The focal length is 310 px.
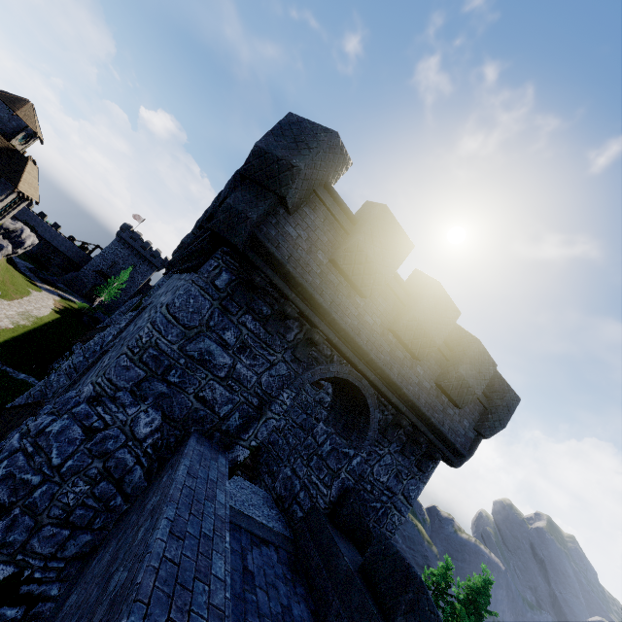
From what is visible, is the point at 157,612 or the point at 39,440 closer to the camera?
the point at 157,612

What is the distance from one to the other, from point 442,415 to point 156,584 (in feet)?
28.9

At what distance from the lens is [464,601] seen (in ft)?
106

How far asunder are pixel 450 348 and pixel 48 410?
997 cm

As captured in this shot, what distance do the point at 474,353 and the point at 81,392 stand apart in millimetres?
9843

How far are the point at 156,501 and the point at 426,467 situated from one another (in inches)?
332

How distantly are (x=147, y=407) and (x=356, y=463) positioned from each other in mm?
5640

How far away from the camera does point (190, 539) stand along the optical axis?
347 cm

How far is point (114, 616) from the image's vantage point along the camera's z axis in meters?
2.44

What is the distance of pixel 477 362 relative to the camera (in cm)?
925

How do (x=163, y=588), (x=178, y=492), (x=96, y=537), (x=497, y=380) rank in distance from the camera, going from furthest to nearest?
(x=497, y=380), (x=96, y=537), (x=178, y=492), (x=163, y=588)

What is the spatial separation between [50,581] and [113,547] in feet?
7.30

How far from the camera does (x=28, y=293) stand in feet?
135

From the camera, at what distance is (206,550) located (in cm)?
351

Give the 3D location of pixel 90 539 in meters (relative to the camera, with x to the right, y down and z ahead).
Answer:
(-4.02, 4.18, 5.68)

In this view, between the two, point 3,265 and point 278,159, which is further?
point 3,265

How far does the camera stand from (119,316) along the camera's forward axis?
1179 inches

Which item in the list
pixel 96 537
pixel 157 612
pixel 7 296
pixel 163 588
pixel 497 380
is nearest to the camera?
pixel 157 612

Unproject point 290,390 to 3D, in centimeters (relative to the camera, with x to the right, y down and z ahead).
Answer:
(-51, 193, 759)

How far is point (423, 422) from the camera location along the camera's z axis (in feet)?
30.7

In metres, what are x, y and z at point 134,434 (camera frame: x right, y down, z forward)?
(-3.37, 2.37, 5.94)

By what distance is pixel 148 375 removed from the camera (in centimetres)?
623

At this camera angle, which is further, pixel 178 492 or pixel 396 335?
pixel 396 335
